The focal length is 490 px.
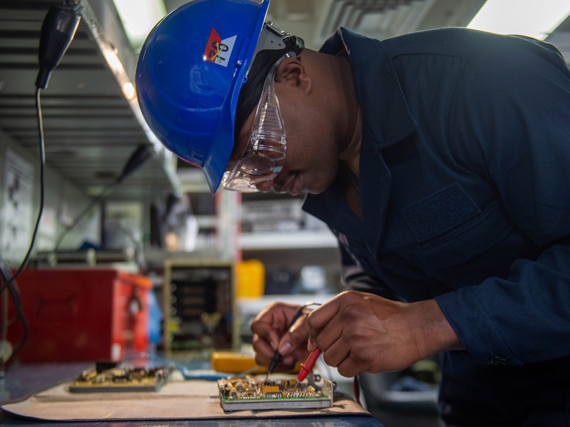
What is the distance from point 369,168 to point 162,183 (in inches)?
57.5

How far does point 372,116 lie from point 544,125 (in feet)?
0.97

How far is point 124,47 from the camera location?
46.5 inches

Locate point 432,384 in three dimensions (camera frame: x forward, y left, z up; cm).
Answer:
(261, -79, -92)

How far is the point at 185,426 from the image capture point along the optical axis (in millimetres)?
661

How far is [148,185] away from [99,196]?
386 mm

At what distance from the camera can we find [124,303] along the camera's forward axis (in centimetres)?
178

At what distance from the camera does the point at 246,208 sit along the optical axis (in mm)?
3349

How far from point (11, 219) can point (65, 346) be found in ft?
1.46

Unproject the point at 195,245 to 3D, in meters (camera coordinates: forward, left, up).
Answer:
(3.30, 0.60, -0.21)

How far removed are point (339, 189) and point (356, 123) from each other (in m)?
0.19

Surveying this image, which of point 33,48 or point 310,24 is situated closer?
point 33,48

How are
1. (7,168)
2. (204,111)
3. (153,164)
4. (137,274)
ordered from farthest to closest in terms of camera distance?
(137,274)
(153,164)
(7,168)
(204,111)

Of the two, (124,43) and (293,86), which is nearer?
(293,86)

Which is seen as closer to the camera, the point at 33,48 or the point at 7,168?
the point at 33,48

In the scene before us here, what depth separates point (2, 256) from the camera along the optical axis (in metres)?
1.51

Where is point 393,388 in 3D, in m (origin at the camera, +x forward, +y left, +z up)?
(2.51, -0.56, -0.90)

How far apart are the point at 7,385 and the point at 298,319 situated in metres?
0.66

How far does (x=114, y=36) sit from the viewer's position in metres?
1.09

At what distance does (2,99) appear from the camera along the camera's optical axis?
1.28m

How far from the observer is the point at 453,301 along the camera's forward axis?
727 mm

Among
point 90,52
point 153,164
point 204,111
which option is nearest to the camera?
point 204,111

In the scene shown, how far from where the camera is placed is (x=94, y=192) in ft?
7.54
